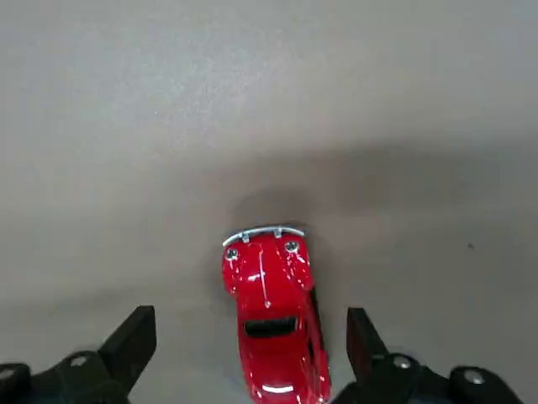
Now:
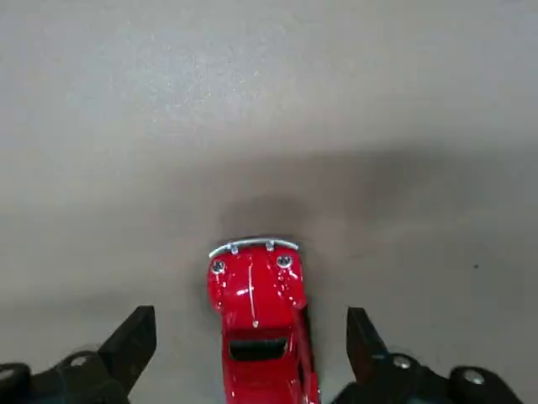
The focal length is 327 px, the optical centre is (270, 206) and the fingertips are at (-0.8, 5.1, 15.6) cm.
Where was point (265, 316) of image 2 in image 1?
[276, 298]
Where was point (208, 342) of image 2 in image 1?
[225, 326]
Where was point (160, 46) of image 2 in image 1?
[167, 51]
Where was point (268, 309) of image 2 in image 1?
[278, 291]
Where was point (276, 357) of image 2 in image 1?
[288, 334]
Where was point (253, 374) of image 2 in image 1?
[267, 351]
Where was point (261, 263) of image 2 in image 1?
[271, 249]
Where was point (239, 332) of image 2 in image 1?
[253, 312]
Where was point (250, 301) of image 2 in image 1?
[262, 285]
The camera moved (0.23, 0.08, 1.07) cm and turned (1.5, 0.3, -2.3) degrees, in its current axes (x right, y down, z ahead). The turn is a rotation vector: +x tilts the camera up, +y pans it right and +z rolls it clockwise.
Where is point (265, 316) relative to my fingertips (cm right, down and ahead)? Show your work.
Same point in image 1: (276, 298)
Lens distortion: small
Corrected for the turn = (276, 298) rotated by (-1.5, -0.3, 2.3) degrees = (270, 307)
Shift in y = 307 - 316 = -9 px, too small to triangulate
Depth by eye ≈ 14.4 cm
Right of the camera = (x - centre x) × depth / focal length = (265 - 270) × 14.4 / 327 = -0.2 cm
Down from the camera = (y - centre y) × depth / focal length = (316 - 206) × 14.4 / 327 = 4.8 cm
From the fingertips = (right, down, depth) - fingertips = (-0.2, 4.8, 14.4) - (-0.8, 5.1, 15.6) = (0.6, -0.3, -1.2) cm
Would closing now pinch that exact spot? yes
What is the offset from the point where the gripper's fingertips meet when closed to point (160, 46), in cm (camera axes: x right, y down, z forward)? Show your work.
Same point in image 1: (167, 51)
Lens distortion: small
Corrected for the turn = (167, 51) rotated by (-1.5, -0.3, 2.3) degrees = (172, 57)
Shift in x = 172 - 160 = 12 px
Pixels from centre = 172 - 270 = -98 px
Depth = (focal length × move right - pixels from centre × move ahead) / shift = (327 × 0.23 - (-98) × 1.07) / 12 = (75.21 - (-104.86)) / 12 = 180.07 / 12 = 15.0 cm
Right of the camera = (x - centre x) × depth / focal length = (160 - 270) × 15.0 / 327 = -5.0 cm
Down from the camera = (y - centre y) × depth / focal length = (46 - 206) × 15.0 / 327 = -7.3 cm
From the fingertips = (right, down, depth) - fingertips = (-5.0, -7.3, 15.0) - (-0.8, 5.1, 15.6) = (-4.2, -12.4, -0.6) cm
Would closing now pinch that exact spot? no
